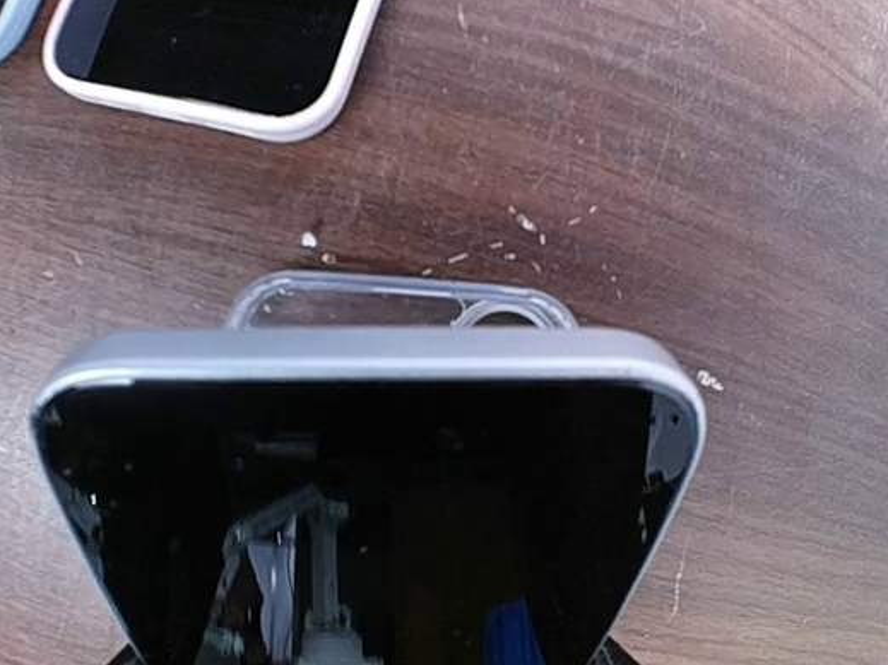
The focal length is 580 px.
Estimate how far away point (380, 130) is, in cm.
12.3
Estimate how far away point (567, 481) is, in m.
0.061
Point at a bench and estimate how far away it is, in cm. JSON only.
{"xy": [765, 163], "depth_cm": 12.3}
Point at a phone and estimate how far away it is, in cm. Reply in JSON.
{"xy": [372, 523], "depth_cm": 6.9}
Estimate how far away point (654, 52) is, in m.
0.121
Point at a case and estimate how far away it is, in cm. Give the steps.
Pixel: (397, 305)
Opposite edges: (238, 299), (557, 300)
Apparent size = sqrt((557 - 238)^2 + (300 - 299)^2) = 319 px
Physical size: about 7.2 cm
Distance = focal length * physical size / apparent size = 580 * 7.2 / 319 = 13.1 cm
